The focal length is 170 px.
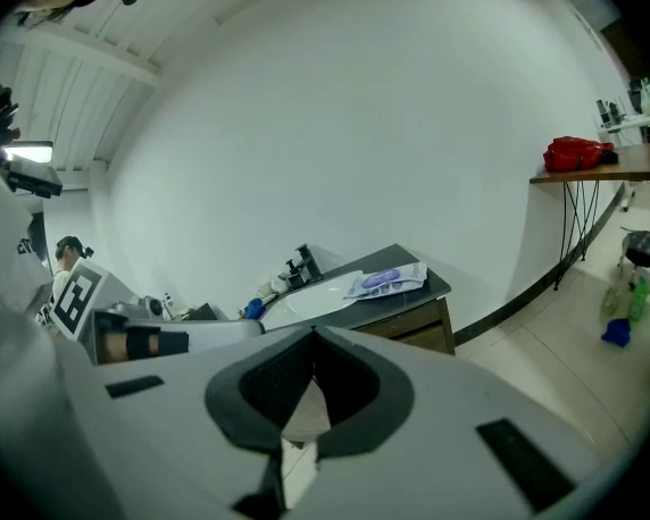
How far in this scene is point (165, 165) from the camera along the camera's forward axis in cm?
80.9

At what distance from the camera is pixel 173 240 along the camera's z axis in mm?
952

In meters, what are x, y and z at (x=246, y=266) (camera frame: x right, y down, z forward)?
(-0.441, 0.040, 0.905)

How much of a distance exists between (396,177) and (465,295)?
719 mm

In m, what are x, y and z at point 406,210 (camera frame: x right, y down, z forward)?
(0.372, -0.220, 0.725)

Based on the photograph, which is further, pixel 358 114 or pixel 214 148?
pixel 214 148

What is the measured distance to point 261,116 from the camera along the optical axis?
0.675m

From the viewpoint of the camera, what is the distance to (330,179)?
734 millimetres

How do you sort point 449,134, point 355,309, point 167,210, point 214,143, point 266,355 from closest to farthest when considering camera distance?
point 266,355 → point 355,309 → point 449,134 → point 214,143 → point 167,210

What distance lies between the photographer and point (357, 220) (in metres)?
0.769

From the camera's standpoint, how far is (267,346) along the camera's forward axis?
0.081 meters

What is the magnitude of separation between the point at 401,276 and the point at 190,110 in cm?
148.9

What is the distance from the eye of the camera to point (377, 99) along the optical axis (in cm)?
59.8

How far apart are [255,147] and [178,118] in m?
0.740

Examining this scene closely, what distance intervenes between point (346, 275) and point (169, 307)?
4.440 feet

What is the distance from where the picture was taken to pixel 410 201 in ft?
2.334

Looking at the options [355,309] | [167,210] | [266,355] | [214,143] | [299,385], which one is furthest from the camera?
[167,210]

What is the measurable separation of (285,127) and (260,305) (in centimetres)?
86.0

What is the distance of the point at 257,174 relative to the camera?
30.04 inches

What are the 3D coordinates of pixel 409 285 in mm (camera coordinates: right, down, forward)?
(197, 61, 382)

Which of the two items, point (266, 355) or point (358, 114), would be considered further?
point (358, 114)

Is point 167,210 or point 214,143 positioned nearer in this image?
point 214,143

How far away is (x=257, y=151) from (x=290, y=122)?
223 mm
